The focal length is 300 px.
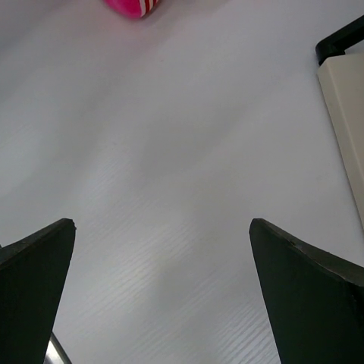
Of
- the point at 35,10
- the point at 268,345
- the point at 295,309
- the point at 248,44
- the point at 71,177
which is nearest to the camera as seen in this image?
the point at 295,309

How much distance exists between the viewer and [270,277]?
12.3 cm

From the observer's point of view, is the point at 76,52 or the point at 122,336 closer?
the point at 122,336

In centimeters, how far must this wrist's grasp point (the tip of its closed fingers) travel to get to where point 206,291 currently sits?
16.4

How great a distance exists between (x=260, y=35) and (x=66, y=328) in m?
0.38

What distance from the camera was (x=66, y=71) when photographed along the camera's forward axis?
35.7 centimetres

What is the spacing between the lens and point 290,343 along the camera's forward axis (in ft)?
0.34

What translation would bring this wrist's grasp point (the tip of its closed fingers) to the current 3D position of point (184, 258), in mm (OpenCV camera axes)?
(13, 54, 146)

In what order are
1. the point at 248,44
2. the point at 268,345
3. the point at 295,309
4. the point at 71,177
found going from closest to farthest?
the point at 295,309, the point at 268,345, the point at 71,177, the point at 248,44

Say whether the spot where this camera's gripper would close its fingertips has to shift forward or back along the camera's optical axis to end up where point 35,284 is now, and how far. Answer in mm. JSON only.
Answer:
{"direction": "back", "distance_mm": 46}

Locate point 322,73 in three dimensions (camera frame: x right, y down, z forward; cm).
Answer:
(14.8, -11.5, 31.8)

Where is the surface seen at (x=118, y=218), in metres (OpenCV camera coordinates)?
(-0.066, 0.038, 0.308)

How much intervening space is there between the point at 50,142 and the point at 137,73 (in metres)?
0.13

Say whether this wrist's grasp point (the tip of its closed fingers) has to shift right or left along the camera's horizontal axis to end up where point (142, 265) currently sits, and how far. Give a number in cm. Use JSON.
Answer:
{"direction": "left", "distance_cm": 2.9}

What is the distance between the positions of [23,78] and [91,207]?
7.56 inches

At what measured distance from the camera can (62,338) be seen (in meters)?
0.28

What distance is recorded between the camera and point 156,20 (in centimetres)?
36.8

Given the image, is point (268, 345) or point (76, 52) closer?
point (268, 345)

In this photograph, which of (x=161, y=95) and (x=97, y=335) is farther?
(x=161, y=95)

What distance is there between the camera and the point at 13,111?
1.142ft

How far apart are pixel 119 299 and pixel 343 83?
0.31m

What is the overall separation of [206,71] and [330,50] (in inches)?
5.16

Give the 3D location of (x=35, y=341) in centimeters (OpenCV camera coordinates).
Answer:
(-5.3, 5.7, 10.3)

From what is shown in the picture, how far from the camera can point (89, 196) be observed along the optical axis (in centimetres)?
31.6

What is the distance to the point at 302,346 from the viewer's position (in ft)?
0.31

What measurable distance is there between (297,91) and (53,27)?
31.3 centimetres

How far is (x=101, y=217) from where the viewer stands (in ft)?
1.02
